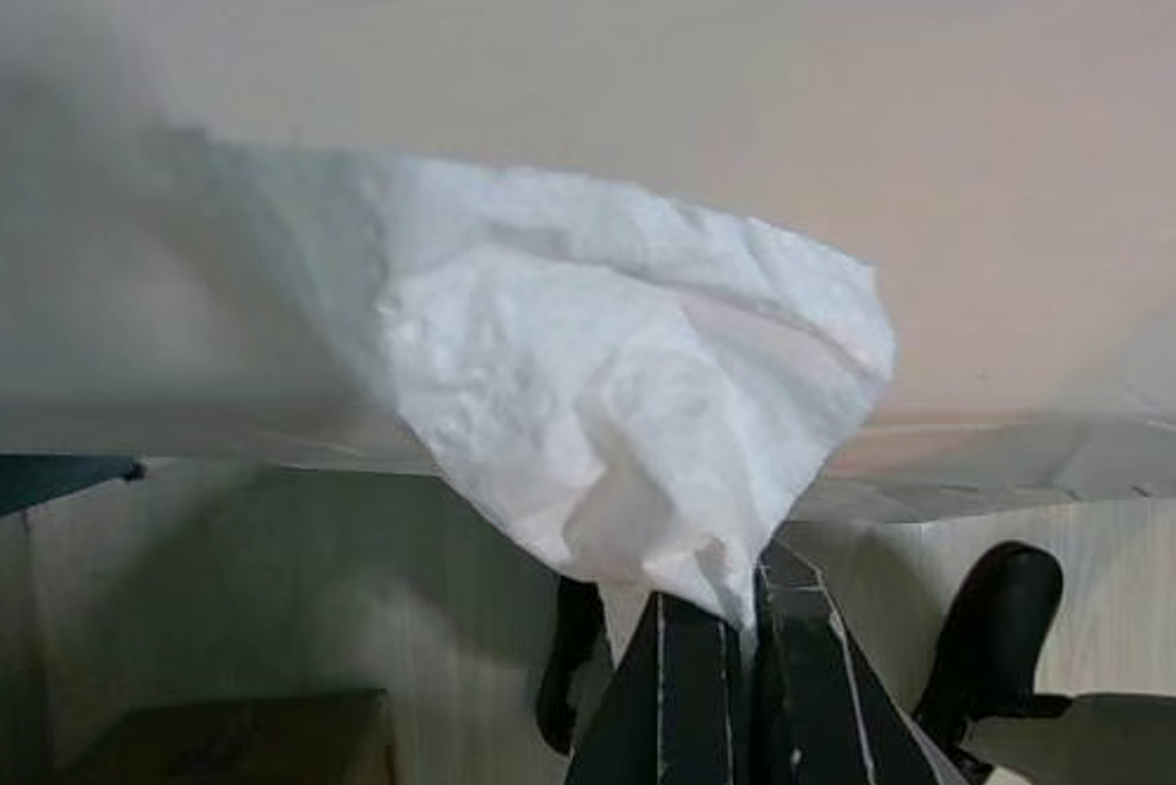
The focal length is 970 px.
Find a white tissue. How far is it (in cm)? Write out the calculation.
Position in the image: (623, 364)
Edges: (462, 492), (555, 173)
Span in the image = √((555 − 462)² + (492 − 173)²) = 332 px
Real span ≈ 2.9 cm
Distance = focal length × real span ÷ span in the image = 970 × 2.9 ÷ 332 = 8.5 cm
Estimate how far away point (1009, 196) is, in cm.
25.3
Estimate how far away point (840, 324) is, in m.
0.092
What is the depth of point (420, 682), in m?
0.687
